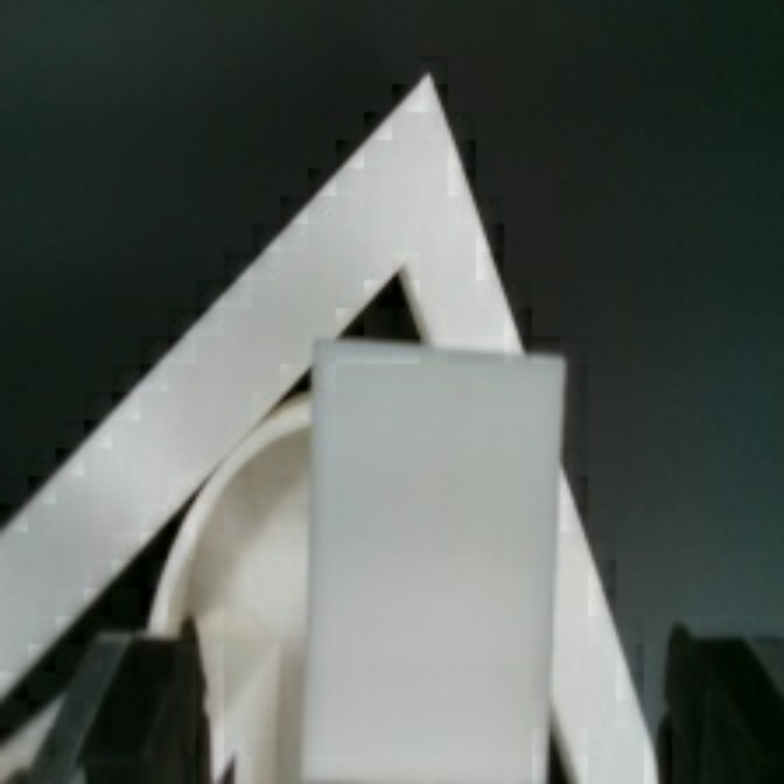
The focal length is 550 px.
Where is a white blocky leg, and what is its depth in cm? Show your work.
Position in the image: (435, 561)
Edge pixels: (308, 561), (553, 569)
Apparent size = sqrt((553 - 308)^2 + (569 - 561)^2) = 245 px
Actual size: about 3.5 cm
Distance = focal length * actual size / apparent size = 550 * 3.5 / 245 = 7.9 cm
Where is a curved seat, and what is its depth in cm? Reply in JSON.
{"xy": [239, 579], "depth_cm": 16.5}
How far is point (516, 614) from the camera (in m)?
0.08
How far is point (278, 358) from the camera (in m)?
0.14
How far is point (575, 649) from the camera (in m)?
0.15
